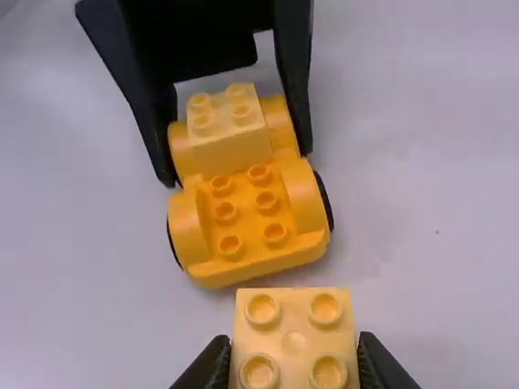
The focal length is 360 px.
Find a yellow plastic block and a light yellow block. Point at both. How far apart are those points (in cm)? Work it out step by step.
Yellow plastic block: at (293, 388), depth ≈ 8.7 cm
Light yellow block: at (228, 132), depth ≈ 14.1 cm
Gap across the image ≈ 8.0 cm
Depth gap = 14.1 - 8.7 = 5.4 cm
Straight-line distance = √(gap across the image² + depth gap²) = √(8.0² + 5.4²) = 9.7 cm
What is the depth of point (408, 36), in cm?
24.6
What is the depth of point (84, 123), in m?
0.231
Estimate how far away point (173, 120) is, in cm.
17.2
